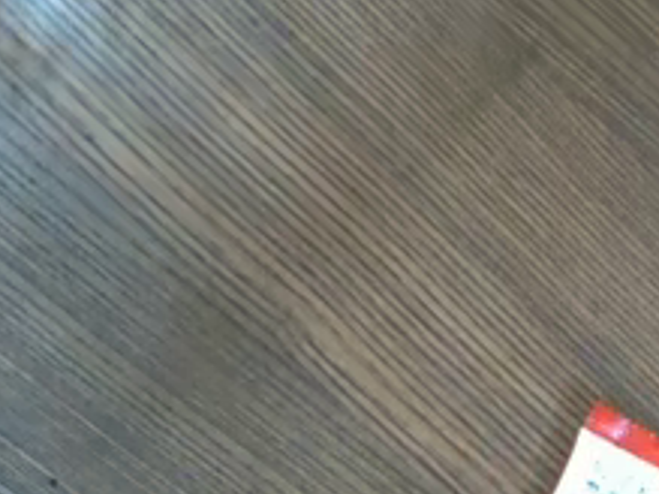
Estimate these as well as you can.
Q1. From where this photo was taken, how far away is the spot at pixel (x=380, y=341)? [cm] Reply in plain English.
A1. The depth is 25.2 cm.

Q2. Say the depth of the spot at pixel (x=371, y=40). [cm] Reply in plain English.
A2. Its depth is about 25.1 cm.

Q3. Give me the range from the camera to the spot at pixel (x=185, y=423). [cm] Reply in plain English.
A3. 24.8 cm, roughly.

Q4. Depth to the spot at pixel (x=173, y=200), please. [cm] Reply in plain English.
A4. Close to 24.8 cm.

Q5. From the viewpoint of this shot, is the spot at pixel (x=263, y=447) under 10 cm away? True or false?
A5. false

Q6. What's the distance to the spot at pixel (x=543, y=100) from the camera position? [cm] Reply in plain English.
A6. It's about 25.5 cm away.

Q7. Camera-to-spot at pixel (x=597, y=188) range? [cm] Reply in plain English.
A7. 25.7 cm or so.

